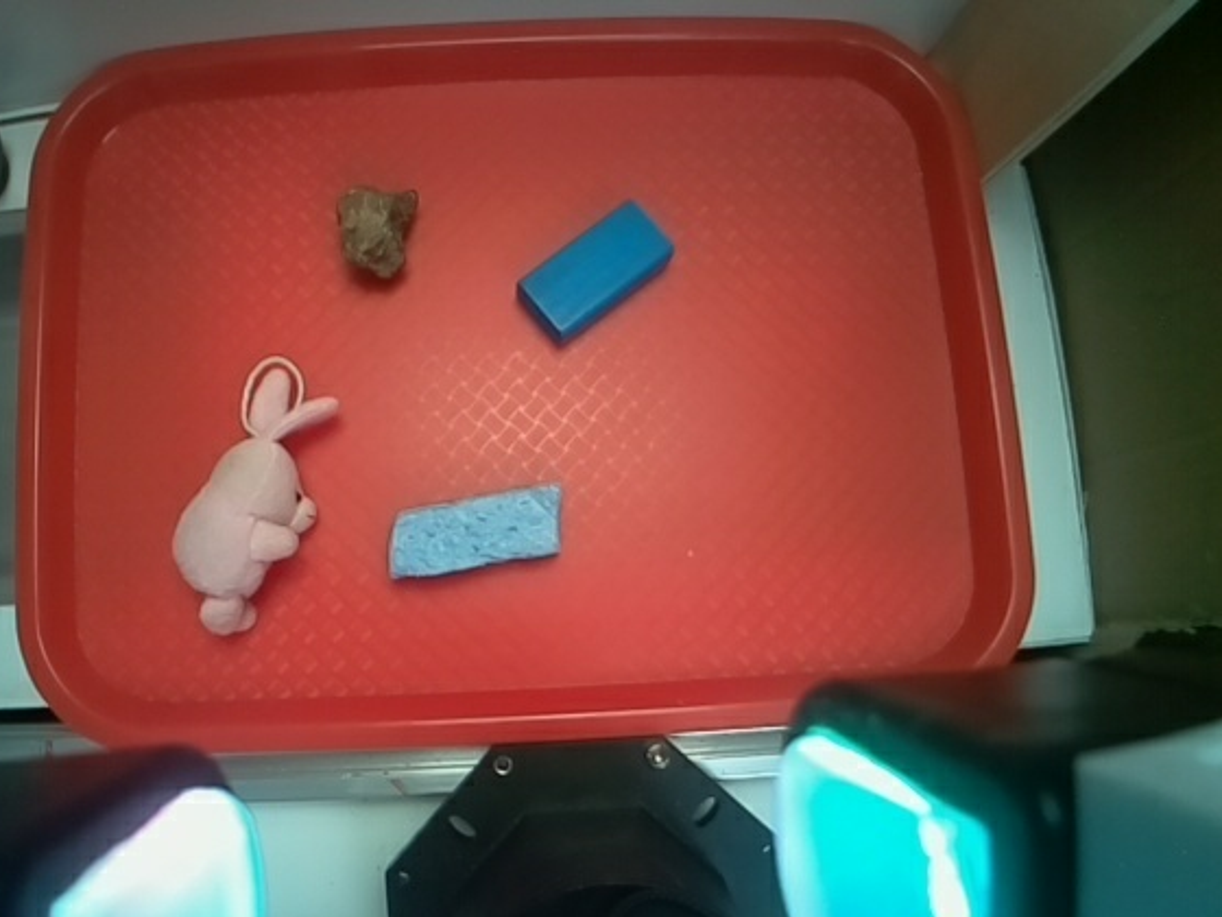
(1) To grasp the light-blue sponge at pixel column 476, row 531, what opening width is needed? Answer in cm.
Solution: 2.6 centimetres
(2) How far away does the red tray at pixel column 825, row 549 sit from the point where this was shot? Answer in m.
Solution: 0.293 metres
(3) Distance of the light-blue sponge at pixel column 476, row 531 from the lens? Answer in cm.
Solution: 27.0 centimetres
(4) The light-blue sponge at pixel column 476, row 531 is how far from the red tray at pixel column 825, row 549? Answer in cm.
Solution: 14.3 centimetres
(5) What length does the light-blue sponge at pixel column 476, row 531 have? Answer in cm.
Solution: 6.4 centimetres
